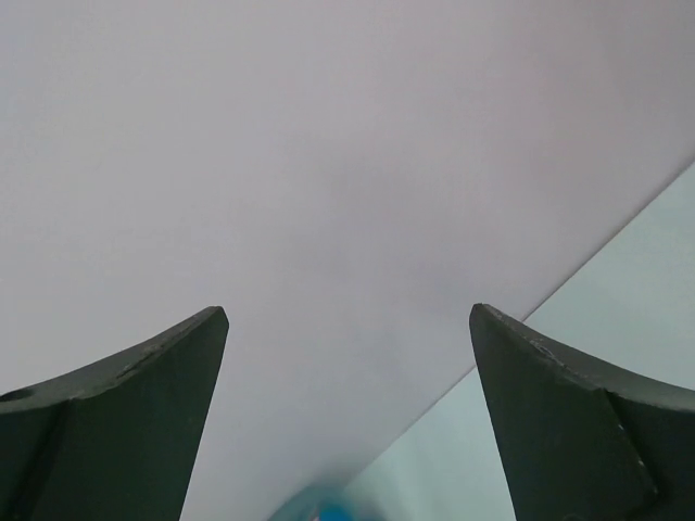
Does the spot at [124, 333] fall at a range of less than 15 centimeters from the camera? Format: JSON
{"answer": false}
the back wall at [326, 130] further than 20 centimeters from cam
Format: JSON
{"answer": true}
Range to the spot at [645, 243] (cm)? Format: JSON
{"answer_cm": 35.9}
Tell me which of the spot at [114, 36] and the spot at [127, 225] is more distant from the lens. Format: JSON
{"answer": "spot at [127, 225]"}
